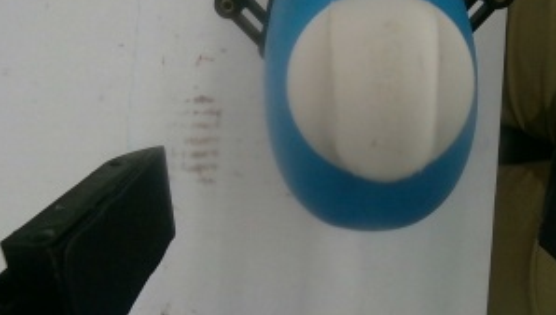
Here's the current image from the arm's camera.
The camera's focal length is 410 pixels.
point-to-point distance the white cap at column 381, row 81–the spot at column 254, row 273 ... 11.5 in
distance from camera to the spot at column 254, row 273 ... 13.2 in
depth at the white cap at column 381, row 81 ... 2.5 in
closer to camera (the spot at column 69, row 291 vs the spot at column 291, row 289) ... The spot at column 69, row 291
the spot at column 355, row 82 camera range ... 2.6 in
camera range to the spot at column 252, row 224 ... 13.2 in
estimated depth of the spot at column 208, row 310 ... 13.5 in
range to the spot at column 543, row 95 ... 15.4 in
